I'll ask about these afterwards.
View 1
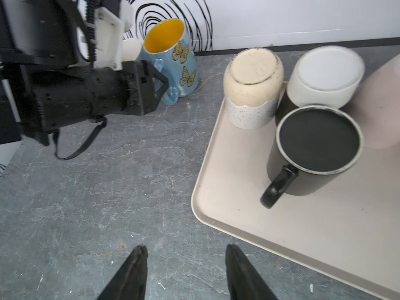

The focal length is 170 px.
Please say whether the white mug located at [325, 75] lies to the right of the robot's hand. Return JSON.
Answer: {"answer": true}
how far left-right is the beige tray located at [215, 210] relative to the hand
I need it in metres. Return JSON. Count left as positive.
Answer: {"left_m": -0.051}
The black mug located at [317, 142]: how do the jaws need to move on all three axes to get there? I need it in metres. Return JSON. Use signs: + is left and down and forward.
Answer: {"left_m": -0.144, "down_m": -0.014, "forward_m": 0.109}
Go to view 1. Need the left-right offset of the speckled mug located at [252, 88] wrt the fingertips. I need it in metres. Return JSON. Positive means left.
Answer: {"left_m": -0.096}
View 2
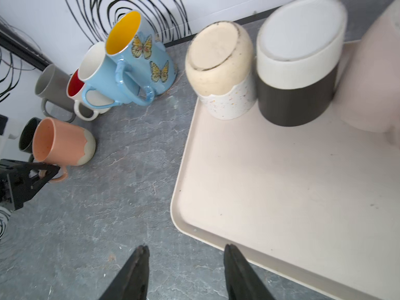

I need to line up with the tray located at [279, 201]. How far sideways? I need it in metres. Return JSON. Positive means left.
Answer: {"left_m": -0.116}
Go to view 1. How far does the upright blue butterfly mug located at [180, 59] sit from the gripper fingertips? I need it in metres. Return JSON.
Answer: {"answer_m": 0.308}
